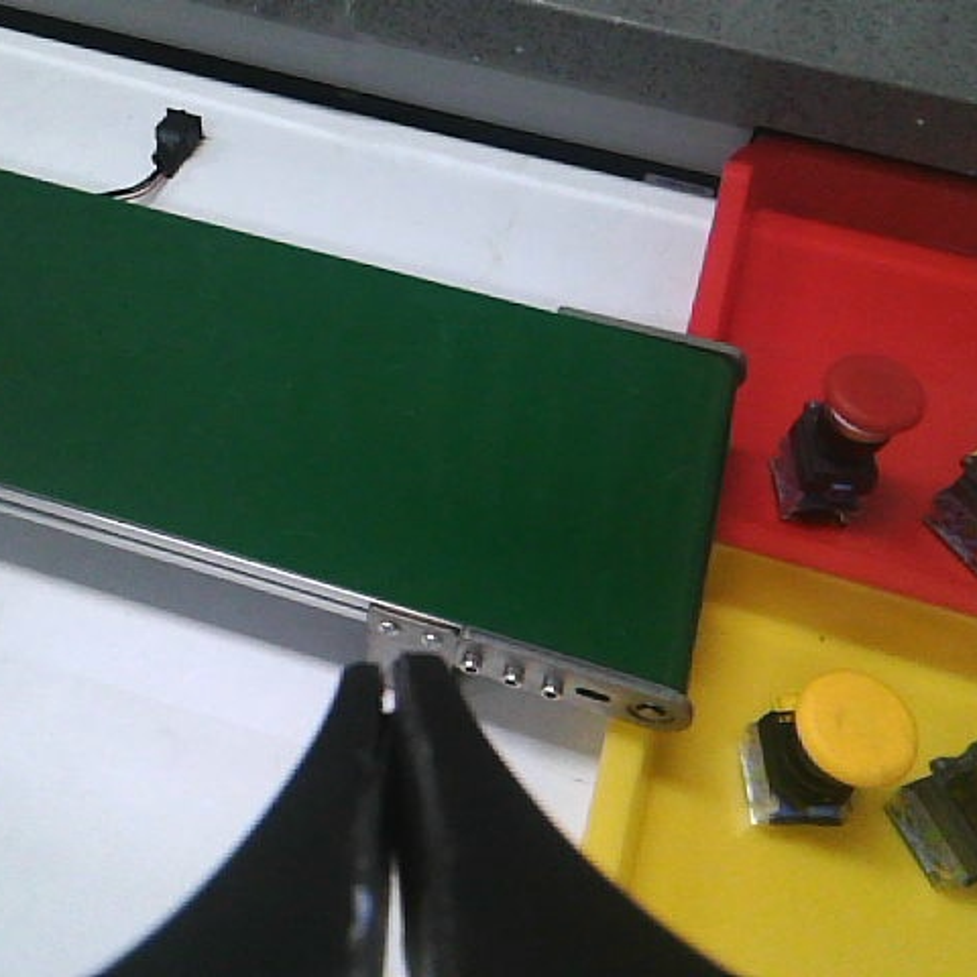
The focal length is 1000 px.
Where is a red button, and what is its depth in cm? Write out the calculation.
Pixel: (872, 391)
Endpoints: (854, 355), (894, 435)
Apparent size = √((894 - 854)² + (435 - 355)²) = 89 px
Real size ≈ 3.5 cm
Depth = focal length · real size / apparent size = 1000 · 3.5 / 89 = 39.3 cm
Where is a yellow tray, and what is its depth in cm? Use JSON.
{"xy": [772, 900], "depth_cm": 35.5}
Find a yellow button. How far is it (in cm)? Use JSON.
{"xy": [853, 723], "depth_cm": 31.6}
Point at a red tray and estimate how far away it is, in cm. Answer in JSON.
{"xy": [839, 253], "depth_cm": 52.8}
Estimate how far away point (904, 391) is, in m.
0.383
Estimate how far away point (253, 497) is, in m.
0.365
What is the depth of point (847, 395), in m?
0.383
